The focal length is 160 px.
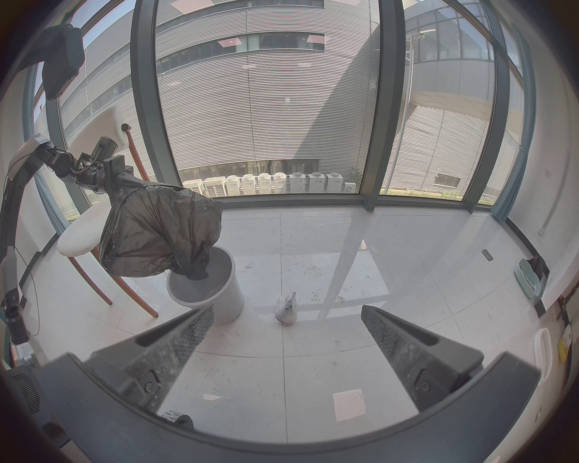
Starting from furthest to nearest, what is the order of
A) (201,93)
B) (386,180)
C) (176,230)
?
(386,180) → (201,93) → (176,230)

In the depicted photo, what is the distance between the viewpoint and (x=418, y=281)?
2.118 feet

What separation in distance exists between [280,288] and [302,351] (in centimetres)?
27.0

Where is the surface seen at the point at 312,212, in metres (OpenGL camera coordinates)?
(0.161, 0.129, -1.087)

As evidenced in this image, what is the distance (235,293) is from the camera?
1.621 feet

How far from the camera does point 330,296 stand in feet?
2.076

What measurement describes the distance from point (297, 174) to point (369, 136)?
586 millimetres

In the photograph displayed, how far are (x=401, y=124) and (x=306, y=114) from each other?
0.678m

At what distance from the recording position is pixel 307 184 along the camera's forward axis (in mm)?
1141

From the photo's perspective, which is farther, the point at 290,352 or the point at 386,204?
the point at 386,204

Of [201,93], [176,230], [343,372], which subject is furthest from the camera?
[201,93]

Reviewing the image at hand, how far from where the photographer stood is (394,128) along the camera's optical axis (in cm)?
73.8

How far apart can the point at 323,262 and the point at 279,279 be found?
0.236 meters

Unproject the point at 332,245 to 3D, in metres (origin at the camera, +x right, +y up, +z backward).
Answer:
(0.236, -0.077, -0.852)

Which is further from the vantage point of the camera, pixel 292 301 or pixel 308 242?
pixel 308 242

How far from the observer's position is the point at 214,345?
47.1cm

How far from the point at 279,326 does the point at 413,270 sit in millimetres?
728

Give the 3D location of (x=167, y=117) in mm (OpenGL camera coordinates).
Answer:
(-826, 770, -757)

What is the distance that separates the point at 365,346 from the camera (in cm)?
46.7

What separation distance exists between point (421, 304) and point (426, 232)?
2.008 feet

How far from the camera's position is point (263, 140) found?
0.940 metres

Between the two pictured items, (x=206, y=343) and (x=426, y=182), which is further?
(x=426, y=182)

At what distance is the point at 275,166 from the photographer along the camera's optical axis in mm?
1059
